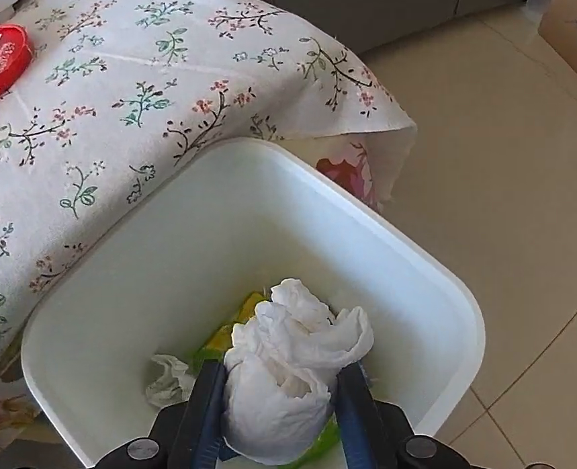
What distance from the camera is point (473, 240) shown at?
53.3cm

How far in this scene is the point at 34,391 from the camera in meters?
0.202

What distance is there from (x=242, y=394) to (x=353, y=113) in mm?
239

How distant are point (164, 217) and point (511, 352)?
17.73 inches

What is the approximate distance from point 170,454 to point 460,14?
87.5 centimetres

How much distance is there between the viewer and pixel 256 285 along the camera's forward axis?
1.516ft

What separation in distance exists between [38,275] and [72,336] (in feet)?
0.251

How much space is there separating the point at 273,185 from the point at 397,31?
0.509 metres

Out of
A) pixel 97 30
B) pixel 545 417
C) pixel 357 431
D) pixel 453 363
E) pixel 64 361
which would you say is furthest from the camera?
pixel 545 417

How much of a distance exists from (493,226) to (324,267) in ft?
1.118

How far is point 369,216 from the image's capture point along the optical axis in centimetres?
24.9

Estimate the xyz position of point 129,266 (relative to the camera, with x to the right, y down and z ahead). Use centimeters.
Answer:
(-10.7, 2.1, 26.5)

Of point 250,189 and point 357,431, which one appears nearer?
point 357,431

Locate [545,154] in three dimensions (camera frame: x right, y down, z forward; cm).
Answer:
(44.2, -14.5, 60.4)

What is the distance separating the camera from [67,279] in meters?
0.219

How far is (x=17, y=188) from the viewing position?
0.209 meters

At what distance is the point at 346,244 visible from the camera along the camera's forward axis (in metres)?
0.283

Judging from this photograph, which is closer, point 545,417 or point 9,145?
point 9,145

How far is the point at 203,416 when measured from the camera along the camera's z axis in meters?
0.085

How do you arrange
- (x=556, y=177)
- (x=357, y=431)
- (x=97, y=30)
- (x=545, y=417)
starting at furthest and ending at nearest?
(x=556, y=177)
(x=545, y=417)
(x=97, y=30)
(x=357, y=431)

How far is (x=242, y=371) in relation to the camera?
0.332ft

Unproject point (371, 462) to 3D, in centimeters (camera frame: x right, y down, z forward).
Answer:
(1.7, 4.4, 7.1)

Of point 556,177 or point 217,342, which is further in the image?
point 556,177
